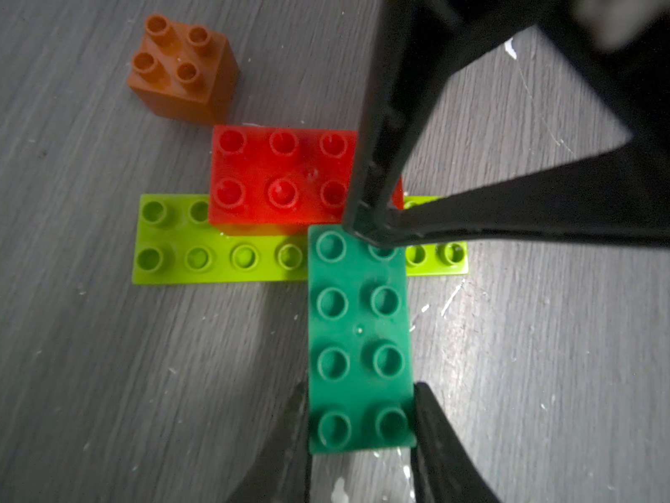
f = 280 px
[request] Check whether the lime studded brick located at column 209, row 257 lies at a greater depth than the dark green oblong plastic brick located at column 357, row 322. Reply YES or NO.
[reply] YES.
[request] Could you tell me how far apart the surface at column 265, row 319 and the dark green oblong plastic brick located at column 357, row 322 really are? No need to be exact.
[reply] Approximately 2 inches.
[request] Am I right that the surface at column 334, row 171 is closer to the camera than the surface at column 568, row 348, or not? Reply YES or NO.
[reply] YES.
